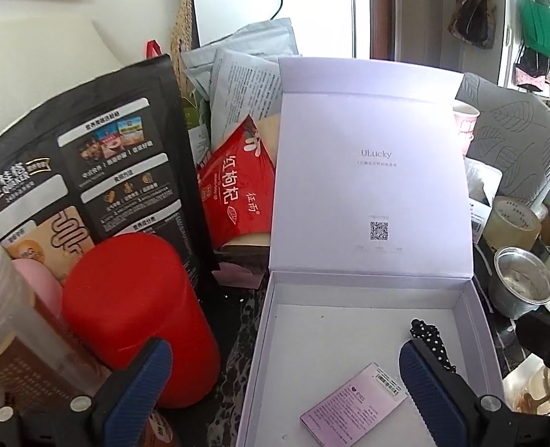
Prompt: Do you think the spot at (x=68, y=280) or the spot at (x=218, y=261) is closer to the camera?
Options: the spot at (x=68, y=280) | the spot at (x=218, y=261)
Response: the spot at (x=68, y=280)

Prompt: Do you think the spot at (x=40, y=167) or the spot at (x=429, y=87) is closer to the camera?
Options: the spot at (x=429, y=87) | the spot at (x=40, y=167)
Response: the spot at (x=40, y=167)

Prompt: Do you think the spot at (x=450, y=348) or the spot at (x=258, y=298) is closer to the camera?
Options: the spot at (x=258, y=298) | the spot at (x=450, y=348)
Response: the spot at (x=450, y=348)

Prompt: Please tell me the depth of the spot at (x=275, y=352) as seen from the camera.
Options: 45.8cm | 72.6cm | 18.3cm | 29.0cm
Response: 29.0cm

